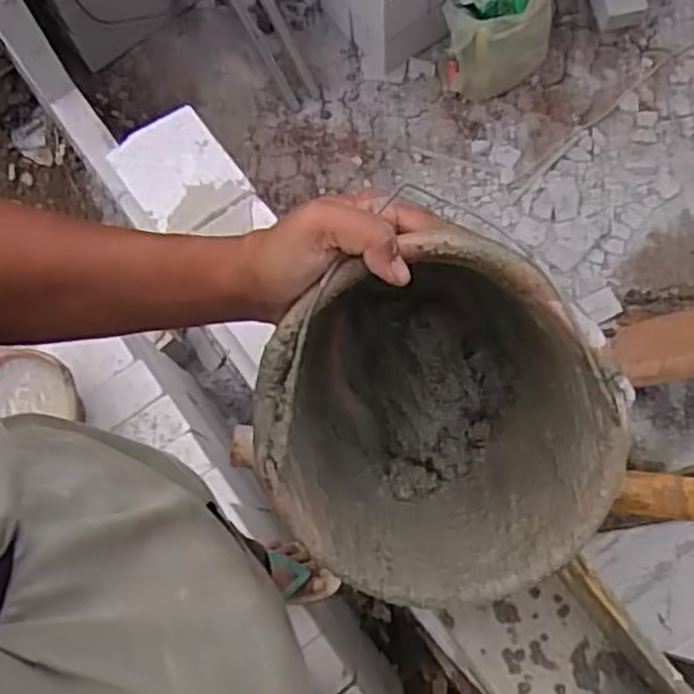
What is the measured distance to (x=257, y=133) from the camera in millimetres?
2662

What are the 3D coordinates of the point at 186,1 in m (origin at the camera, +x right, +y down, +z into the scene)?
(-0.524, -1.135, 2.531)

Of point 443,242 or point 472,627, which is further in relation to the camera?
point 472,627

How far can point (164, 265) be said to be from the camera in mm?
469

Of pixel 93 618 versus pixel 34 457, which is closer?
pixel 93 618

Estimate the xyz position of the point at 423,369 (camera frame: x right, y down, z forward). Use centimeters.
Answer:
(5.9, 1.7, 59.2)

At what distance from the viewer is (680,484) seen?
646 millimetres

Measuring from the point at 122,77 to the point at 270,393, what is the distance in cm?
244.9

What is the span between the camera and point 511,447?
60.7cm

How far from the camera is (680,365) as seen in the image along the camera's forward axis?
2.03 m

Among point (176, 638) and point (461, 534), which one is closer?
point (176, 638)

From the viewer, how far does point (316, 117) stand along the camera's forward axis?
2.71 meters

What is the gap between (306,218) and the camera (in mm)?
445

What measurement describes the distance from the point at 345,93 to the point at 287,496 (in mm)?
2434

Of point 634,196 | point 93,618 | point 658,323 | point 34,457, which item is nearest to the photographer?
point 93,618

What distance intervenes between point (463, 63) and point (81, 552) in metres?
2.61

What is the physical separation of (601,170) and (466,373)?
7.426ft

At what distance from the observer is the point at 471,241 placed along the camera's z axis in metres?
0.46

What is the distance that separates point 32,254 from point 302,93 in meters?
2.38

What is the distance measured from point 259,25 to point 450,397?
7.634 feet

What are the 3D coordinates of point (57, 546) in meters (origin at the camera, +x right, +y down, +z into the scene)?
(-0.136, 0.093, 0.369)

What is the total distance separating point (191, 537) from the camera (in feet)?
1.67

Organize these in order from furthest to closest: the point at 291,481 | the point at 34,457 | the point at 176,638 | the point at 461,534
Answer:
the point at 461,534 → the point at 291,481 → the point at 34,457 → the point at 176,638
